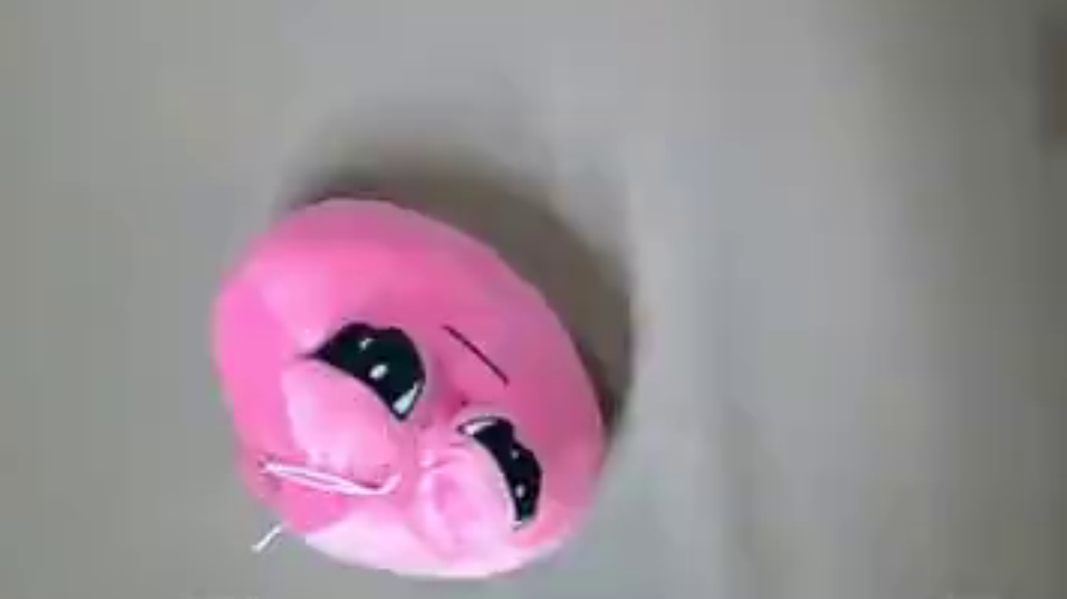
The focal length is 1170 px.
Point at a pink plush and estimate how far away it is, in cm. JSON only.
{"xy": [409, 390], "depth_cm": 44.3}
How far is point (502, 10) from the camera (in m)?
0.570
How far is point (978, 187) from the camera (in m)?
0.575
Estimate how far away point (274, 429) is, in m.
0.484
